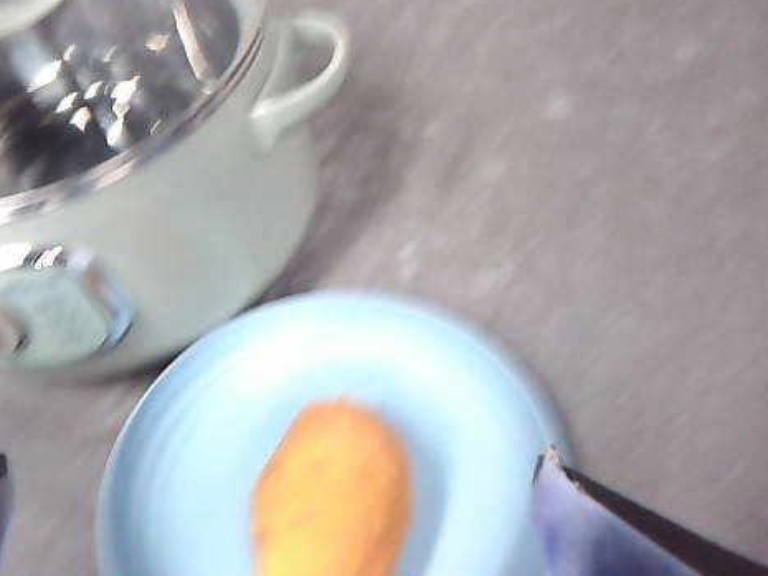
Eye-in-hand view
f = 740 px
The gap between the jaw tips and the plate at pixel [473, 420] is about 22.8 cm.
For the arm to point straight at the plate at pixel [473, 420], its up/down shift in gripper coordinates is 9.0 cm down.
